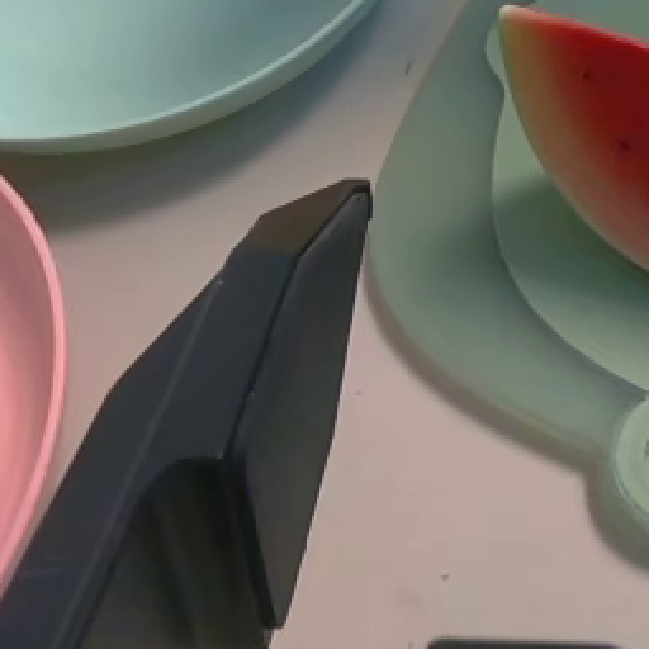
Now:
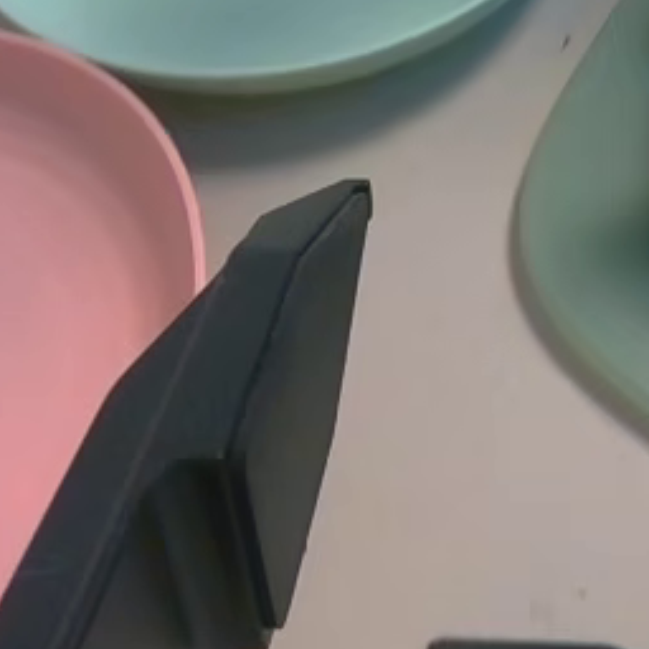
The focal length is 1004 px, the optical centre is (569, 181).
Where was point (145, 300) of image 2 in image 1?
[16, 358]
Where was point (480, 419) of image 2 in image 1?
[342, 431]
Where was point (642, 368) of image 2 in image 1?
[489, 367]
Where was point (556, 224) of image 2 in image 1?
[404, 241]
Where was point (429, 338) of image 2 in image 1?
hidden
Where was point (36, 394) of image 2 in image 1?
out of view
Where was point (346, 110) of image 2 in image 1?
[201, 154]
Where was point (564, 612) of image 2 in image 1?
[428, 598]
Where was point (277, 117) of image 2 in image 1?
[135, 169]
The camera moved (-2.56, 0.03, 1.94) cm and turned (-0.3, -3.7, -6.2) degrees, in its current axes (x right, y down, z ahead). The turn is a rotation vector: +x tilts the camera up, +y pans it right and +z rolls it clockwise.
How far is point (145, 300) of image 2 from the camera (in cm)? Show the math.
Match in image 1: (16, 358)
Lens distortion: too large to triangulate
Depth by eye: about 24.4 cm
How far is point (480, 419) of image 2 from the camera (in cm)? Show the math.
Match in image 1: (342, 431)
Lens distortion: small
With the camera's turn undone = (342, 431) rotated by (0.3, 3.7, 6.2) degrees = (384, 400)
Shift in x = 384 - 480 = -96 px
Pixels from centre = 384 - 569 = -185 px
Depth = (focal length * move right - pixels from centre * move ahead) / shift = (1004 * (-2.56) - (-185) * 1.94) / (-96) = (-2570.24 - (-358.9)) / (-96) = -2211.34 / (-96) = 23.0 cm
